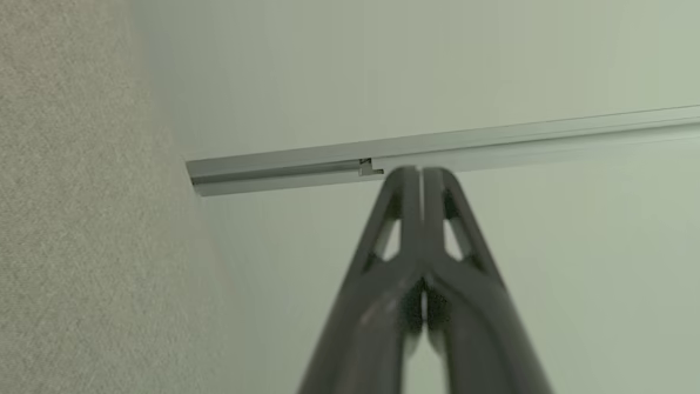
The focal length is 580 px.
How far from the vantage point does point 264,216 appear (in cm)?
87.6

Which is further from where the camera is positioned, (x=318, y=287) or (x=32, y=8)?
(x=318, y=287)

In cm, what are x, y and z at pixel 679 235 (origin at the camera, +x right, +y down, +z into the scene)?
(53.7, 6.6, 88.9)

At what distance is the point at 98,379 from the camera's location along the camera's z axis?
307 mm

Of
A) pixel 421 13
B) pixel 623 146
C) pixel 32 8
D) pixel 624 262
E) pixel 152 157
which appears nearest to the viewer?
pixel 32 8

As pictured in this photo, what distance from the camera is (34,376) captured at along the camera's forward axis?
0.26 meters

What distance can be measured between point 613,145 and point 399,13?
1.220 feet

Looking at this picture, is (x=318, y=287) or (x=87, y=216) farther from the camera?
(x=318, y=287)

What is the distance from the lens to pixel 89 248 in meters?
0.31

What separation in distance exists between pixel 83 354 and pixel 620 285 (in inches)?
34.64

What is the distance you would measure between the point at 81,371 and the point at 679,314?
39.61 inches

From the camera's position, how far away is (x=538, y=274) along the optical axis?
36.79 inches

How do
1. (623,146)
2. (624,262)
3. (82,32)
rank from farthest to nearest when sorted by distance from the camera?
(624,262) → (623,146) → (82,32)

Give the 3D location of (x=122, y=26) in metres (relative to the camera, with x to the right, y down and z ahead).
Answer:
(-0.147, -0.112, 0.389)

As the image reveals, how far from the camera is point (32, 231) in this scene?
0.880 feet

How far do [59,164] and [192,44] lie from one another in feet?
1.50

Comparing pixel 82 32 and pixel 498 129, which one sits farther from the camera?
pixel 498 129

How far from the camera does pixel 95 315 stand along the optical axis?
12.18 inches

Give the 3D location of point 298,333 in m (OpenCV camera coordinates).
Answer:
(-0.081, 0.223, 1.004)

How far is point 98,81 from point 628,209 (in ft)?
2.56

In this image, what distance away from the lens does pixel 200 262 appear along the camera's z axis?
1.566 feet

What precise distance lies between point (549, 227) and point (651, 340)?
1.179ft

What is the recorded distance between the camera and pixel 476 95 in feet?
2.46
